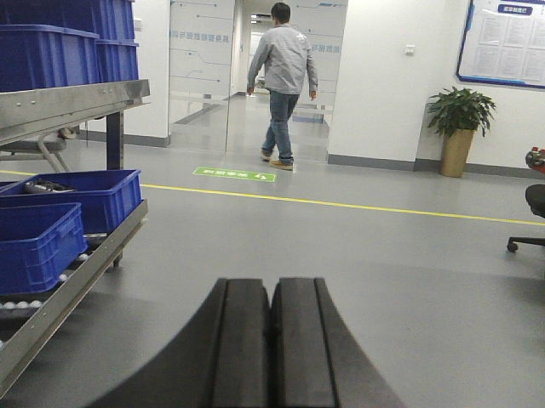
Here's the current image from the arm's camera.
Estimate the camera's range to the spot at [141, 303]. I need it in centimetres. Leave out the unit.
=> 170
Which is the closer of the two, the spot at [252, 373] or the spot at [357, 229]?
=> spot at [252, 373]
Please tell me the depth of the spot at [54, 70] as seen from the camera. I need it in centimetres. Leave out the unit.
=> 105
